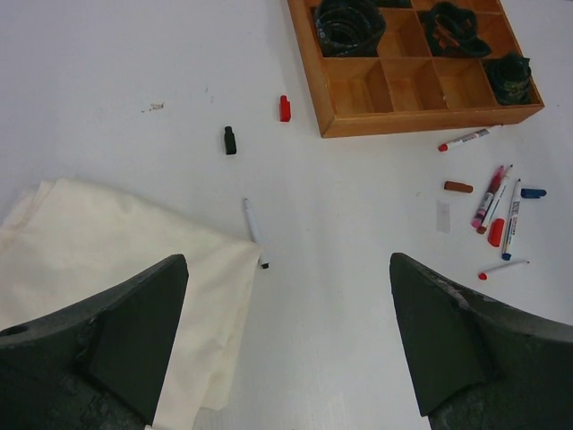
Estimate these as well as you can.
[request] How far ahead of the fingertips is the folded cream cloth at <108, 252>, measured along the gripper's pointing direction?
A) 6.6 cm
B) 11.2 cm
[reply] B
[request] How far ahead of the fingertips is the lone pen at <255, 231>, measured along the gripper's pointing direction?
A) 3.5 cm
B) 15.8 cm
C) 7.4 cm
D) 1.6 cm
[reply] B
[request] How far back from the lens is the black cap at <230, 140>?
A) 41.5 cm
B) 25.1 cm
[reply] A
